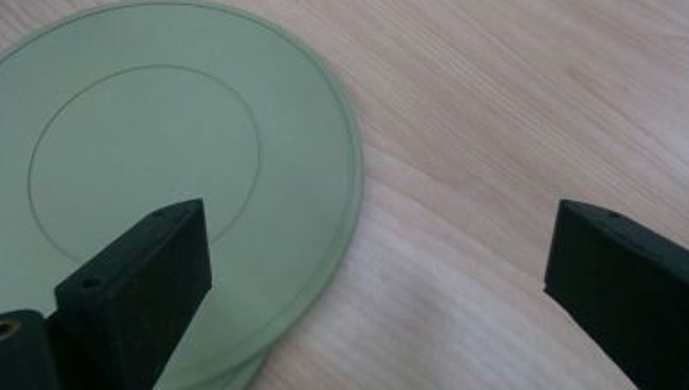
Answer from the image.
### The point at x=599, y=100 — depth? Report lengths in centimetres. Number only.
18.5

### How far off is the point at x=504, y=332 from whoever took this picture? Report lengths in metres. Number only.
0.148

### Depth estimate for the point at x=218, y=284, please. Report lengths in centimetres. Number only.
13.3

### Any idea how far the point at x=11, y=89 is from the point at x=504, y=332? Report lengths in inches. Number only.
8.4

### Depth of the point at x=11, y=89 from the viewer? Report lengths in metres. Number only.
0.149

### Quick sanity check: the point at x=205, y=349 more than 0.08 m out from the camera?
Yes

